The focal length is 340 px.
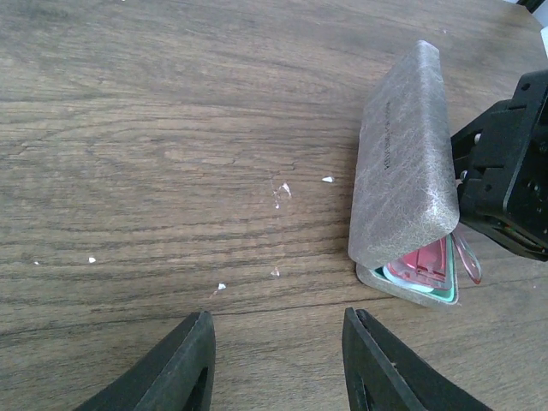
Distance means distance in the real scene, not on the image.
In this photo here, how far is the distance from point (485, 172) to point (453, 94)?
29.3cm

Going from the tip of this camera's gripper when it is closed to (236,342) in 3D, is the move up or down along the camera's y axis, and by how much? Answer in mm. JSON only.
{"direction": "down", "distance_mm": 35}

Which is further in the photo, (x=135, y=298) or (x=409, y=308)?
(x=409, y=308)

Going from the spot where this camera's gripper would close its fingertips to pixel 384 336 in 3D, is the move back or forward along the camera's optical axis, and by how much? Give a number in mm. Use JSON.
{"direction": "back", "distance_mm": 22}

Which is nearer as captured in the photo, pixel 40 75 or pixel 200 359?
pixel 200 359

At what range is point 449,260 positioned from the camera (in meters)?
0.211

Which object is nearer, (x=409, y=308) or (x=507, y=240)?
(x=507, y=240)

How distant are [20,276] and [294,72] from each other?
263mm

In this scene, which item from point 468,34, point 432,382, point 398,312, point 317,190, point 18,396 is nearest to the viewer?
point 432,382

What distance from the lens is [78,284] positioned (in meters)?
0.166

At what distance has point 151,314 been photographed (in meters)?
0.169

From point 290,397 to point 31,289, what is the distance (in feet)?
0.449

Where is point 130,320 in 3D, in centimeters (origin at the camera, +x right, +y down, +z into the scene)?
(-7.3, 5.5, 16.5)

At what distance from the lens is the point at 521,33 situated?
1.884ft

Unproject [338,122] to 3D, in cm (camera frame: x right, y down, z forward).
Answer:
(5.4, -7.5, 29.5)

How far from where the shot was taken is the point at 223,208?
214mm

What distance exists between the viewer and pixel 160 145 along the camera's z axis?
0.736ft

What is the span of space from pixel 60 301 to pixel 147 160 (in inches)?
3.79

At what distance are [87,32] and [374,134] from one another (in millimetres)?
233

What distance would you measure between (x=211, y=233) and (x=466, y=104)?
34.2cm

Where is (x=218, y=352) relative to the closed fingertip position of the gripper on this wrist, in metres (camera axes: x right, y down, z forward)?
(-0.030, 0.038, 0.074)

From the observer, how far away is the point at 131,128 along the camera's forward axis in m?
0.224

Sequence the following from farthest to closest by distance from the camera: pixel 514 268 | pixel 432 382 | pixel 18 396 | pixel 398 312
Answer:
pixel 514 268, pixel 398 312, pixel 18 396, pixel 432 382

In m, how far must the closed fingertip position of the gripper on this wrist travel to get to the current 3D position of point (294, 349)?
0.097

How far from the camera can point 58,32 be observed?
0.818ft

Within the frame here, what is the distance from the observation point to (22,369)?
0.142 metres

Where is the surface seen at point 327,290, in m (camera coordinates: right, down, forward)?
(0.031, 0.050, 0.206)
